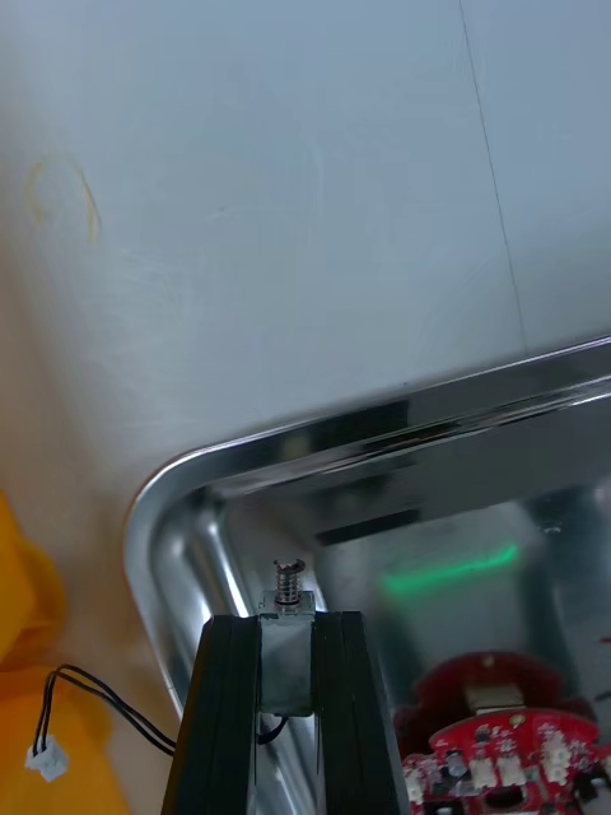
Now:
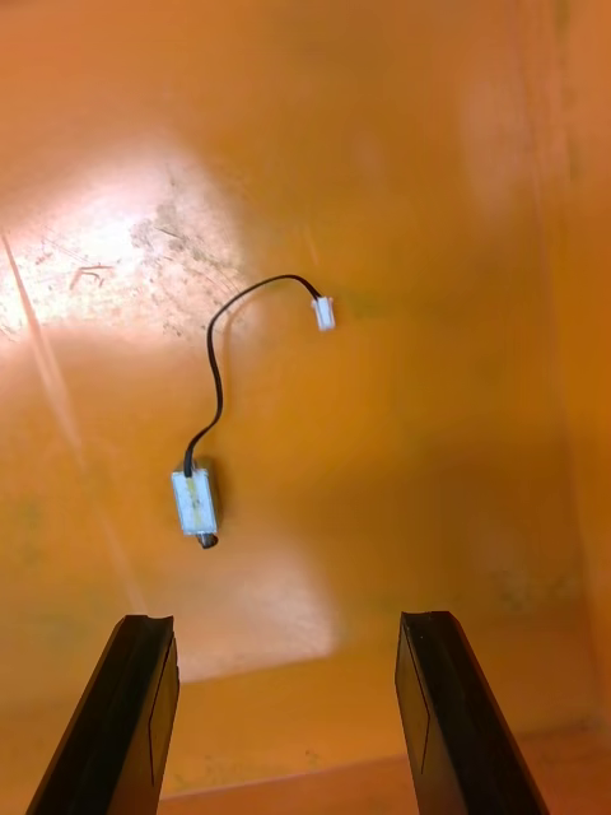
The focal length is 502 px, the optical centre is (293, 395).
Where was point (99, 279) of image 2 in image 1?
out of view
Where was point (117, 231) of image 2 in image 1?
out of view
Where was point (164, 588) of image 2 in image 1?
out of view
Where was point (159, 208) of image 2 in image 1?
out of view
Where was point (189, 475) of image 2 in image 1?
out of view
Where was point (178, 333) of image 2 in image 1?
out of view
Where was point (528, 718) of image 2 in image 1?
out of view
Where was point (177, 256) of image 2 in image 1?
out of view
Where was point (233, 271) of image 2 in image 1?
out of view
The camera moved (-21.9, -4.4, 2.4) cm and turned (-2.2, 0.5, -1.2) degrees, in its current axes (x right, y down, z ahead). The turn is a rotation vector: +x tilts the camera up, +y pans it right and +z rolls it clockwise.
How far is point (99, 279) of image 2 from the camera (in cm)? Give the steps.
Same point in image 1: out of view, so can't triangulate
Estimated depth ≈ 14.5 cm
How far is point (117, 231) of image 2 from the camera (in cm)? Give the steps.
Same point in image 1: out of view, so can't triangulate
Estimated depth ≈ 14.2 cm
